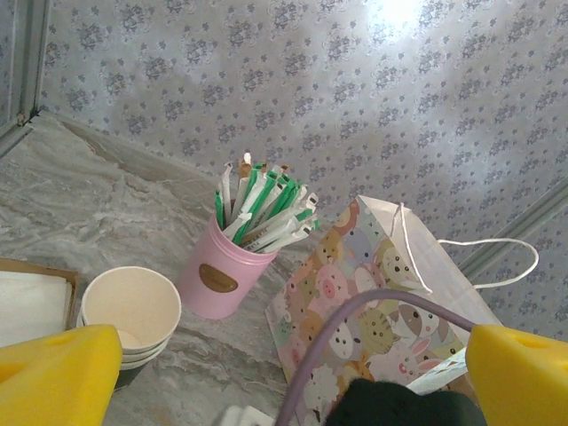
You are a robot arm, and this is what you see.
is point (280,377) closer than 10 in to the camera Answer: No.
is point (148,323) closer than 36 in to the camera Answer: Yes.
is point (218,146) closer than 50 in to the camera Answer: Yes.
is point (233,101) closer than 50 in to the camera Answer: Yes.
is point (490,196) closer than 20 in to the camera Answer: No.
